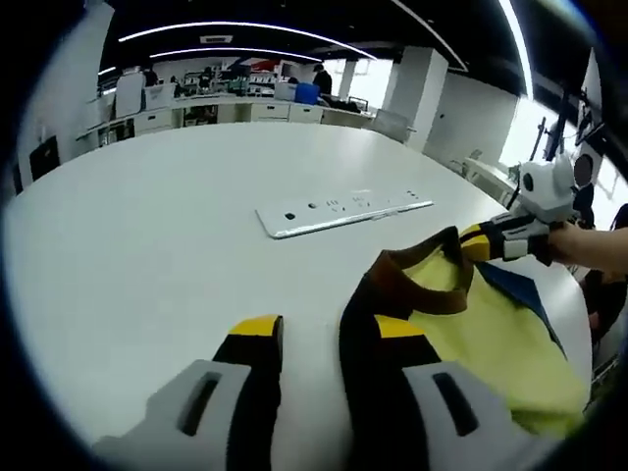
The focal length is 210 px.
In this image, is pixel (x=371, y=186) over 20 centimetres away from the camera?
Yes
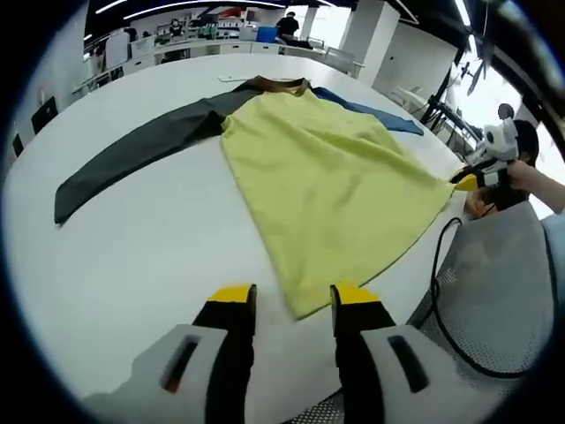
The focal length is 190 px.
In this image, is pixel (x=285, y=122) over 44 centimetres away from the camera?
No
